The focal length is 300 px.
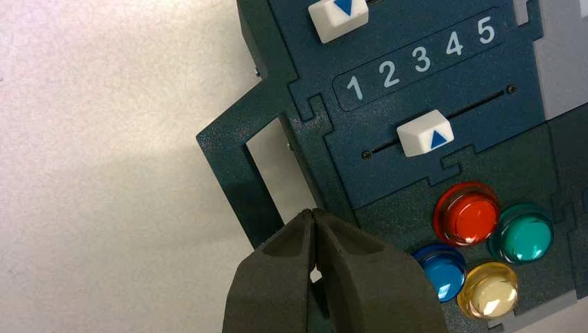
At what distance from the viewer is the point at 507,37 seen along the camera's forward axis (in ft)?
0.416

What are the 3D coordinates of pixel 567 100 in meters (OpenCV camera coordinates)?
(0.127, -0.032, 0.138)

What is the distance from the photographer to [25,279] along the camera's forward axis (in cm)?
21.2

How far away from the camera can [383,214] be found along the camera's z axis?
140 mm

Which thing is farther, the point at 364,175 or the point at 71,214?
the point at 71,214

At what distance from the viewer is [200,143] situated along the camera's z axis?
12.2cm

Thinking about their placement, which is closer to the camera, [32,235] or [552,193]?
[552,193]

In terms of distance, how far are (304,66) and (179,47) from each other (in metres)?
0.112

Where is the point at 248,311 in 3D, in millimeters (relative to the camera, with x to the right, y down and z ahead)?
(-10, 33, 70)

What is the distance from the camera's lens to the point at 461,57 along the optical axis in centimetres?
12.6

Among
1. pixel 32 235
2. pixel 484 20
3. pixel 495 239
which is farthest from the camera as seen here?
pixel 32 235

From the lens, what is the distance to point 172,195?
21.2 centimetres

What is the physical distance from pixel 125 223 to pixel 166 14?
0.472 ft

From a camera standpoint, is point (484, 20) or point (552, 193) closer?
point (484, 20)

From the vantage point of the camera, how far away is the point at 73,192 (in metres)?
0.203

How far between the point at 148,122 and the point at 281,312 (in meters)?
0.172

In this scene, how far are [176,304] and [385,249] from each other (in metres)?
0.202

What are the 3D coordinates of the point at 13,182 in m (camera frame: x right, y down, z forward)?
(-0.185, 0.009, 0.197)

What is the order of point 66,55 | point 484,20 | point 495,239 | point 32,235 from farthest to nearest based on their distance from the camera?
point 32,235 → point 66,55 → point 495,239 → point 484,20

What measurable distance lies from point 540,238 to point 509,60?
0.284 ft

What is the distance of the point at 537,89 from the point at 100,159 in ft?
0.823

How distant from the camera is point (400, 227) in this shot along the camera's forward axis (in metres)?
0.143

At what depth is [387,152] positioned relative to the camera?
0.435 ft
